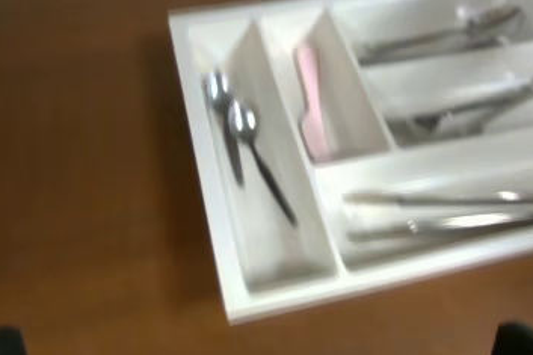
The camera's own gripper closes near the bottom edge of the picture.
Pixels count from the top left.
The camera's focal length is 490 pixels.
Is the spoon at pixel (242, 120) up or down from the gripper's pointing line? Down.
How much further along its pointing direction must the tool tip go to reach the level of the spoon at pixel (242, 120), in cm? 39.3 centimeters.
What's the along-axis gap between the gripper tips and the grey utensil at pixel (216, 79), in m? 0.434 meters.
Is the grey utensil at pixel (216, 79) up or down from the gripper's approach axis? Down.
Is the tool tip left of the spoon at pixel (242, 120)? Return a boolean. False
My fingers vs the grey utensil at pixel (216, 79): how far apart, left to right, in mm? Left 48 millimeters.
